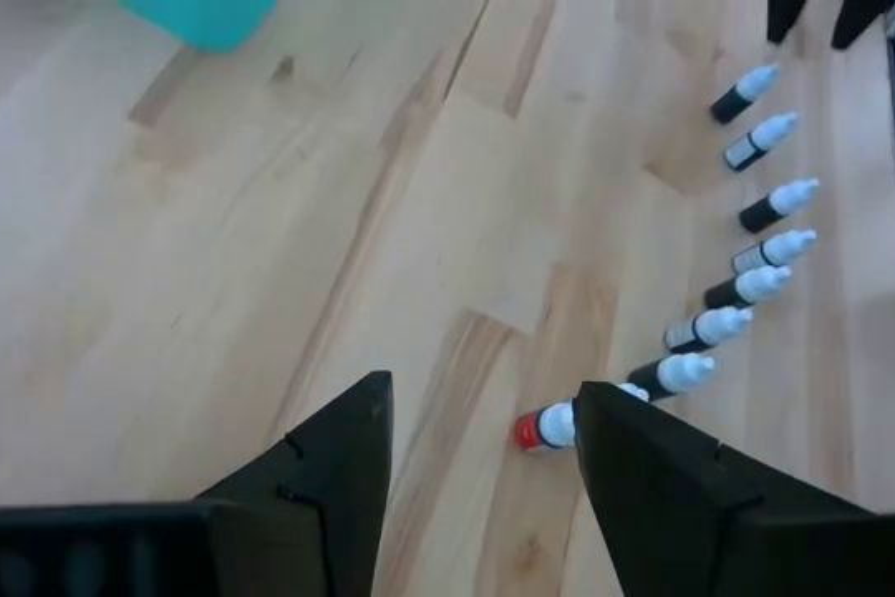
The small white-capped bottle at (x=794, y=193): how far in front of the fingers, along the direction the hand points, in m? 0.228 m
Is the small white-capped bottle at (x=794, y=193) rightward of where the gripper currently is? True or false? true
